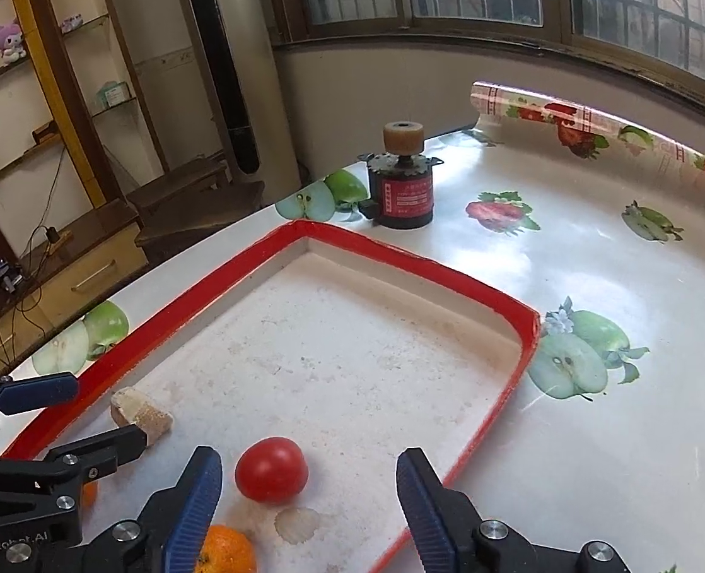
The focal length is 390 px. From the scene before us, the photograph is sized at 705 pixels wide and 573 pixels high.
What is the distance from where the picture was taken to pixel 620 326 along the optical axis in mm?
234

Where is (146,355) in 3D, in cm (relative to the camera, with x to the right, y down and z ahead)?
(-14.1, 4.4, 23.6)

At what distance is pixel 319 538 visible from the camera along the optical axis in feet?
0.49

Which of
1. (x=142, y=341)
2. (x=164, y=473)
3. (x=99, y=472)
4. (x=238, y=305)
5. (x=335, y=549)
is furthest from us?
(x=238, y=305)

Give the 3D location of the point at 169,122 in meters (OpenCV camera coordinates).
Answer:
(-0.931, -0.923, 1.795)

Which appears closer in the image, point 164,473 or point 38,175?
point 164,473

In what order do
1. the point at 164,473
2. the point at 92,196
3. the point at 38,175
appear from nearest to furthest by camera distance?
the point at 164,473 → the point at 38,175 → the point at 92,196

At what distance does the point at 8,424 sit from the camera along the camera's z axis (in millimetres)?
200

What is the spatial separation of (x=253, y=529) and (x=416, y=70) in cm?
161.5

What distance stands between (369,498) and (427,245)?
8.53 inches

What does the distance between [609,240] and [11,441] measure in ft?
1.79

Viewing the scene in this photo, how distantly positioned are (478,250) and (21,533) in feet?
1.11

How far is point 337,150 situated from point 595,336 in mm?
1908

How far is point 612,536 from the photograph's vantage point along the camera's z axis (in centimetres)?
13.0

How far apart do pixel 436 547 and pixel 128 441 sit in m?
0.14

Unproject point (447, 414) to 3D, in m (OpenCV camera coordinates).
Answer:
(0.052, 0.067, 0.196)

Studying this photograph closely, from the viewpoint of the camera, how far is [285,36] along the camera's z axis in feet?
5.64

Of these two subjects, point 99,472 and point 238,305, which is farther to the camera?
point 238,305

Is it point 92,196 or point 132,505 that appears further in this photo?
point 92,196

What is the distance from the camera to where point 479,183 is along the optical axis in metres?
0.41

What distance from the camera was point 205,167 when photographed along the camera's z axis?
1458 millimetres

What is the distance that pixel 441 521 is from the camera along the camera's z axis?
0.08 metres

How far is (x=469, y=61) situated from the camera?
1.20 meters
